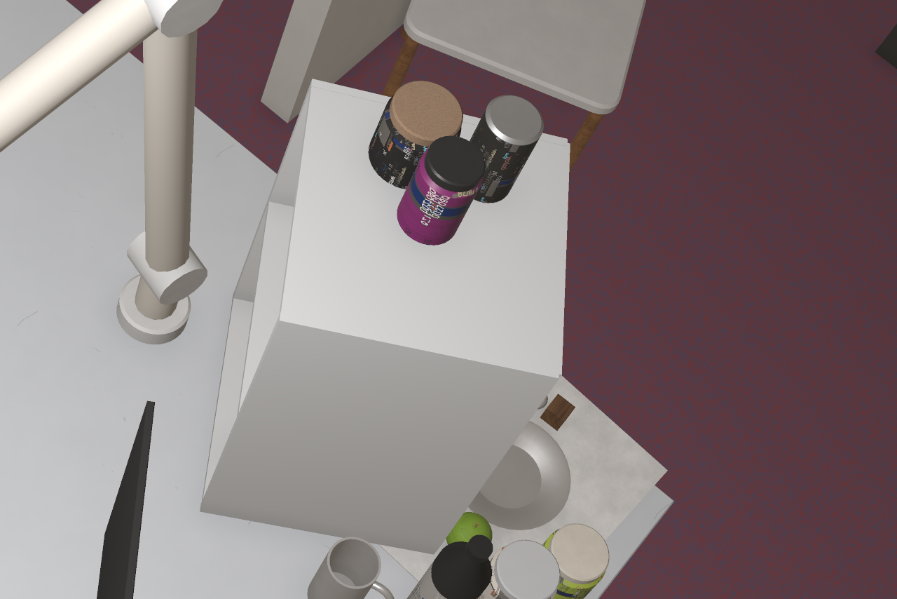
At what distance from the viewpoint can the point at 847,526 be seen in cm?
369.5

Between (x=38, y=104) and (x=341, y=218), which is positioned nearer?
(x=38, y=104)

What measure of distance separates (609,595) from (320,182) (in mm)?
1679

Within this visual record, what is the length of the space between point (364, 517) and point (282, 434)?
0.734 ft

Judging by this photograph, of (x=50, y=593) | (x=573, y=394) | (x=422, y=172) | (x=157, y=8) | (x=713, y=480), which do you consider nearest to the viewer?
(x=157, y=8)

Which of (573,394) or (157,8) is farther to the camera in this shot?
(573,394)

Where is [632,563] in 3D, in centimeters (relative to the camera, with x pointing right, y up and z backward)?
(35.4, -50.8, -350.9)

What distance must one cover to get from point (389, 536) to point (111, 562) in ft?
1.525

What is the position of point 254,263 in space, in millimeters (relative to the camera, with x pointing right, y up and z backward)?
(-252, 47, -2372)

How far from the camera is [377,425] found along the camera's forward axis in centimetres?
206.8

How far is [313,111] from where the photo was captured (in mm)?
2042

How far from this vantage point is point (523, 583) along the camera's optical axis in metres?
2.232

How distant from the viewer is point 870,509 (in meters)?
3.732

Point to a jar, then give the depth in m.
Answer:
[523, 572], 2.240 m

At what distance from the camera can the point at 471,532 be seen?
2.321 metres

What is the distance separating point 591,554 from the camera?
7.558 ft

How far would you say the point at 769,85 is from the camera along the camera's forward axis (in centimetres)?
426.3

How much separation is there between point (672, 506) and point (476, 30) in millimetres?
1007
